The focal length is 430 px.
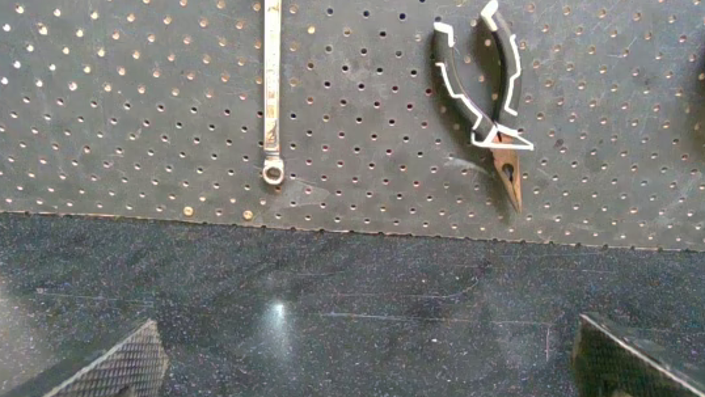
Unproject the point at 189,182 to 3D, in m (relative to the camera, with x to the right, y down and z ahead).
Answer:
(-0.139, -0.013, 0.362)

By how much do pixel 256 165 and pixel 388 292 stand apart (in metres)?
0.149

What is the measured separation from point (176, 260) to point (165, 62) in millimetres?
153

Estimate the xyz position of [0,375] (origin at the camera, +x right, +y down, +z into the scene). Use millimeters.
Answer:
(-203, 102, 248)

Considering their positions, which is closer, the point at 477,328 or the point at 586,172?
the point at 477,328

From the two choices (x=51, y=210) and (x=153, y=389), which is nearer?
(x=153, y=389)

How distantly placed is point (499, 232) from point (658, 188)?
138 millimetres

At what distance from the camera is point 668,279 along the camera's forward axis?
352 millimetres

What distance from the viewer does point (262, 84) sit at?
32.2 cm

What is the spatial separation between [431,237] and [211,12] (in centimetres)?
25.4

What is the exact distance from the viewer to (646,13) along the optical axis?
0.295 meters

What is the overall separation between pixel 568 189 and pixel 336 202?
7.83 inches

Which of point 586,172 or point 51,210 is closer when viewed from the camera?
point 586,172

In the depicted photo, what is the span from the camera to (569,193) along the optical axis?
36.2 cm

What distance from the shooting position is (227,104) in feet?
1.081

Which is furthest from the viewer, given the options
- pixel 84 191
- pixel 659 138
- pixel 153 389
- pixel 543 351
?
pixel 84 191

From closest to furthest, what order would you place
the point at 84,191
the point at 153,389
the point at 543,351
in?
1. the point at 153,389
2. the point at 543,351
3. the point at 84,191

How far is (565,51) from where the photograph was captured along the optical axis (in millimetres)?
308

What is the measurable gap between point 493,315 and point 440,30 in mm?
207

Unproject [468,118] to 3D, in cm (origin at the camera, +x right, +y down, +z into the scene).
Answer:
(9.0, -6.2, 32.6)

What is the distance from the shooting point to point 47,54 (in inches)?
12.38

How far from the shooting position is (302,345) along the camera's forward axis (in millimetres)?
278

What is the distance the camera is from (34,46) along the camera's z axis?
1.024 feet
